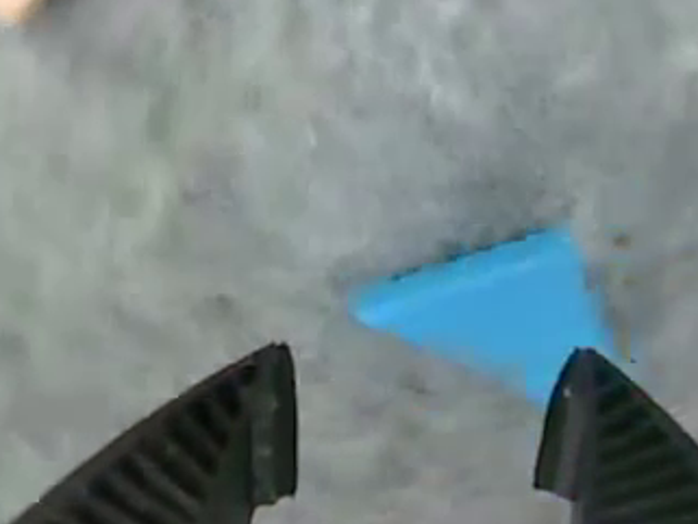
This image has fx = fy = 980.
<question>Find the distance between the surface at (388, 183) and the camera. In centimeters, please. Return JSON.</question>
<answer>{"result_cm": 14.6}</answer>
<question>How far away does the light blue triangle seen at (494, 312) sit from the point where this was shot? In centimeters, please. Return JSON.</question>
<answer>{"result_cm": 14.6}</answer>
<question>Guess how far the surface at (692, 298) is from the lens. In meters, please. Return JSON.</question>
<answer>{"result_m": 0.156}</answer>
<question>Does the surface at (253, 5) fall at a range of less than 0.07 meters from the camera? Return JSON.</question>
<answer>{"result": false}</answer>
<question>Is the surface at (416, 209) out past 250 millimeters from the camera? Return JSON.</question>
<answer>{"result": false}</answer>
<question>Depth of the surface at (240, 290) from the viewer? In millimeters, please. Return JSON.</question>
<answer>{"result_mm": 153}</answer>
